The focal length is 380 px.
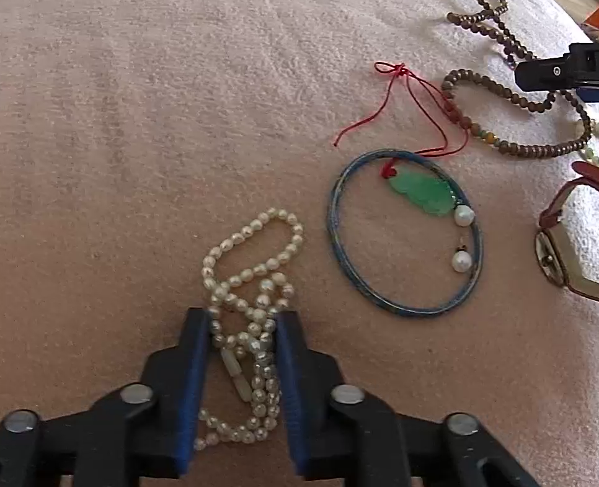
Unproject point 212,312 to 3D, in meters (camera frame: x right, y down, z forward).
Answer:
(-0.027, 0.022, 0.118)

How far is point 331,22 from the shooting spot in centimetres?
19.4

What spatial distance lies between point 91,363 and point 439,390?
0.394 ft

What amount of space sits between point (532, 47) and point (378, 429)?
316 millimetres

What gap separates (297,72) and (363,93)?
3.3cm

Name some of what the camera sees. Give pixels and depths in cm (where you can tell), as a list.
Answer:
- green jade pendant (420,193): 15.5 cm
- red-strapped watch (590,236)
- pink blanket (113,112): 14.3 cm
- white pearl necklace (251,261)
- blue bangle (404,233)

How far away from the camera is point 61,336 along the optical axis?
0.106m

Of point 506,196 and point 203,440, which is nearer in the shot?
point 203,440

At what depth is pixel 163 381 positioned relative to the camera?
0.265 ft

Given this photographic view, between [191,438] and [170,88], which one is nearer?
[191,438]

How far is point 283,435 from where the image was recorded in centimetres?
11.1

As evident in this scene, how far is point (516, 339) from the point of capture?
0.140 metres

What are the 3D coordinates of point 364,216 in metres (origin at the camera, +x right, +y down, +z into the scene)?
(0.025, -0.010, 0.146)

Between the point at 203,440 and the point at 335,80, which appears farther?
the point at 335,80

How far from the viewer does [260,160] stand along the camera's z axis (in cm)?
14.6

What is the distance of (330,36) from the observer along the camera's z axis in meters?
0.187

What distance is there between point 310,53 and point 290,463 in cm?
18.0

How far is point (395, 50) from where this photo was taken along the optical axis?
0.193 m
